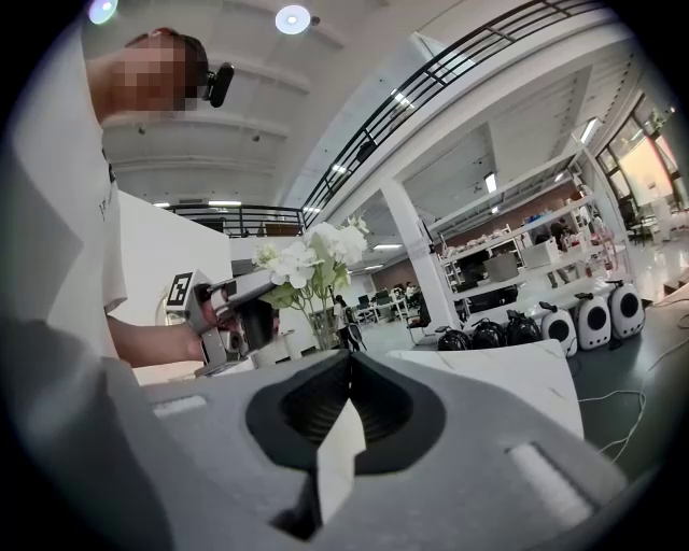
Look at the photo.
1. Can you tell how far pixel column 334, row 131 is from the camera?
I'd say 4.26 meters.
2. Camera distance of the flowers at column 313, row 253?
It's roughly 0.19 meters from the lens.
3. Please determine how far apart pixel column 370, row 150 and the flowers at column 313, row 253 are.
About 3.12 meters, straight-line.
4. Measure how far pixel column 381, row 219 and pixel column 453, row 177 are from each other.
Around 1.75 meters.
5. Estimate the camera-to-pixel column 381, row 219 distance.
Maybe 3.64 meters.
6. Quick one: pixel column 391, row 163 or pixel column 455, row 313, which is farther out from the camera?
That would be pixel column 391, row 163.
